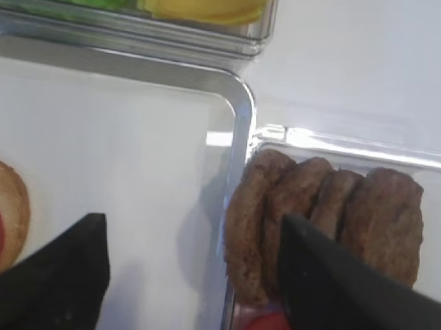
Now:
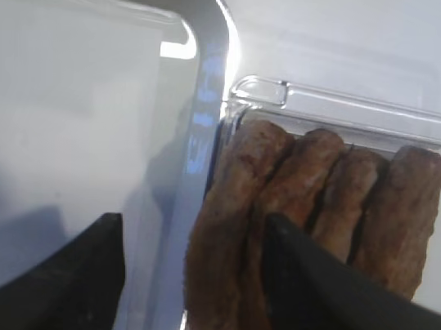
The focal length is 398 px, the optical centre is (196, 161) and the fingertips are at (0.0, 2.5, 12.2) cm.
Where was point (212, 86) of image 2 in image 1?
[241, 134]
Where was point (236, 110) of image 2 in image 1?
[255, 145]
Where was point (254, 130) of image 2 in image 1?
[265, 152]
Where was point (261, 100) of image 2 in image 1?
[272, 138]
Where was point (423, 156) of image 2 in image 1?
[388, 171]
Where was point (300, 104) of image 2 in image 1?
[298, 140]
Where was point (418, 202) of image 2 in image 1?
[382, 199]
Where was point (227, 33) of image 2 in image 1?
[249, 102]
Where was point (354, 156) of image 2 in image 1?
[338, 173]
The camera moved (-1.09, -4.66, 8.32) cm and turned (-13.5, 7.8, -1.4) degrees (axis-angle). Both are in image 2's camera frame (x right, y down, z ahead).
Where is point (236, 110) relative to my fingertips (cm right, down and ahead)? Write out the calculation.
Same point in image 1: (255, 145)
Lens distortion: small
Without the rotation = (255, 145) rotated by (13.5, -7.8, 1.4) degrees = (203, 50)
Disparity in y = 50 - 110 = -60 px
Pixels from centre = 50 - 161 = -111 px
Depth = (focal length × move down - pixels from centre × move ahead) / disparity = (398 × (-4.66) - (-111) × 8.32) / (-60) = (-1854.68 - (-923.52)) / (-60) = -931.16 / (-60) = 15.5 cm
Right of the camera = (x - centre x) × depth / focal length = (236 - 196) × 15.5 / 398 = 1.6 cm
Down from the camera = (y - centre y) × depth / focal length = (110 - 161) × 15.5 / 398 = -2.0 cm
Offset = (right, down, depth) - fingertips = (1.6, -2.0, 15.5) - (0.0, 2.5, 12.2) = (1.6, -4.5, 3.3) cm
Would closing now pinch that exact spot? no
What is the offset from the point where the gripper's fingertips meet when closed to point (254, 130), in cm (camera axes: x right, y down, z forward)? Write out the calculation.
Same point in image 1: (265, 152)
Lens distortion: small
Without the rotation = (265, 152) rotated by (13.5, -7.8, 1.4) degrees = (213, 58)
Disparity in y = 58 - 130 = -72 px
Pixels from centre = 58 - 161 = -103 px
Depth = (focal length × move down - pixels from centre × move ahead) / disparity = (398 × (-4.66) - (-103) × 8.32) / (-72) = (-1854.68 - (-856.96)) / (-72) = -997.72 / (-72) = 13.9 cm
Right of the camera = (x - centre x) × depth / focal length = (254 - 196) × 13.9 / 398 = 2.0 cm
Down from the camera = (y - centre y) × depth / focal length = (130 - 161) × 13.9 / 398 = -1.1 cm
Offset = (right, down, depth) - fingertips = (2.0, -1.1, 13.9) - (0.0, 2.5, 12.2) = (2.0, -3.6, 1.7) cm
Would closing now pinch that exact spot? no
